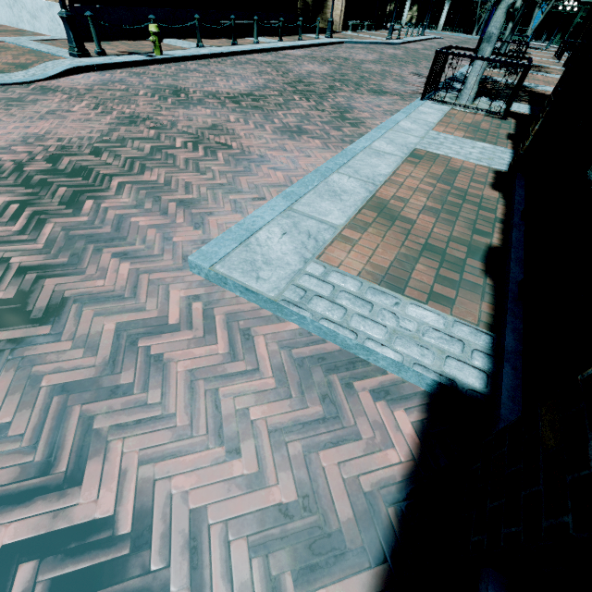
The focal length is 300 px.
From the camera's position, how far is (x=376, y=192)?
12.3ft

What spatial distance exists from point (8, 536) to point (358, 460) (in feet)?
5.42

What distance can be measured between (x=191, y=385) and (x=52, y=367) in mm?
889

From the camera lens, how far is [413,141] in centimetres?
521

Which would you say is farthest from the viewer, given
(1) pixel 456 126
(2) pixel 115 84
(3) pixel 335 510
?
(2) pixel 115 84

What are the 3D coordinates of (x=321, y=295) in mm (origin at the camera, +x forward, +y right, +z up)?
(2324, 200, 4)

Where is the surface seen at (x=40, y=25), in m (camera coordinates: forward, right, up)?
(10.10, -8.73, 9.23)

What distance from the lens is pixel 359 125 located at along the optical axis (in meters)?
6.15

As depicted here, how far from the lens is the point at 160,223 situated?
307 centimetres

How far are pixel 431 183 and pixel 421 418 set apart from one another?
3405 mm

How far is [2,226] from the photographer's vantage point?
2826 mm

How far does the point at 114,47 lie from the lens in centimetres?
952

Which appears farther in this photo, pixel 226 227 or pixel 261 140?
pixel 261 140

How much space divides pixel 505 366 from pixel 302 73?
1109 centimetres

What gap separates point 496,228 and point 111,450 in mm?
4035

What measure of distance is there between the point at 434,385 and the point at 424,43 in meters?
31.3

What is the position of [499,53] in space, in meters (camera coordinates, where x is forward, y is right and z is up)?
(7.75, 5.32, 6.36)

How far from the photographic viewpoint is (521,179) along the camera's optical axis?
421 cm

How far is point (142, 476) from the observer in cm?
150

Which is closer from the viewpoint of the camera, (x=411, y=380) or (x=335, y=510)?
(x=335, y=510)

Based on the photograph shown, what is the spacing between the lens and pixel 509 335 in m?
2.11

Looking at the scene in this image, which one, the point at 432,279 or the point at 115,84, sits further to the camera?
the point at 115,84

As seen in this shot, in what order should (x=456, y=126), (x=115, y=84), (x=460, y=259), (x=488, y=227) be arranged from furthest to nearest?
1. (x=115, y=84)
2. (x=456, y=126)
3. (x=488, y=227)
4. (x=460, y=259)
